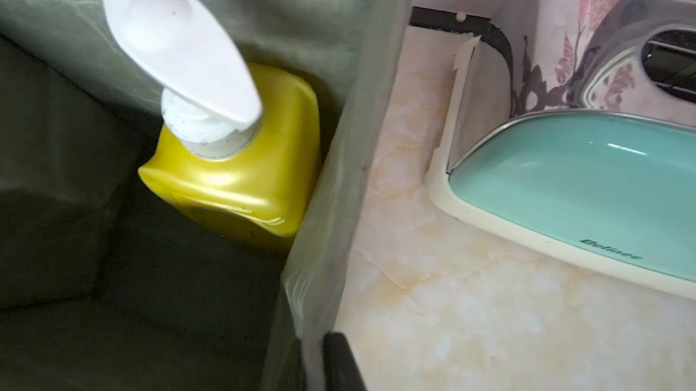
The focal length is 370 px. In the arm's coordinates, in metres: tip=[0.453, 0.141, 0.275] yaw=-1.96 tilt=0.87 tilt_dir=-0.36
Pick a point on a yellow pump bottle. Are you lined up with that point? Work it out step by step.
Yellow pump bottle: at (238, 175)
Going straight down, the gripper lands at: (319, 358)
Offset right in the picture ≈ -0.037 m
Offset up in the picture ≈ 0.062 m
Picture right, in the arm's axes = (cos(yaw), sin(yaw)) = (cos(-1.96), sin(-1.96)) = (-0.379, -0.925)
Picture up, in the arm's axes = (-sin(yaw), cos(yaw)) = (0.925, -0.379)
Move = offset right × picture right + offset up × picture up = -0.037 × (-0.379, -0.925) + 0.062 × (0.925, -0.379) = (0.071, 0.011) m
New position = tip + move = (0.453, 0.141) + (0.071, 0.011) = (0.524, 0.152) m
Length of the move = √(0.071² + 0.011²) = 0.072 m
Lined up (within 0.02 m)? 0.072 ≥ 0.02, so no
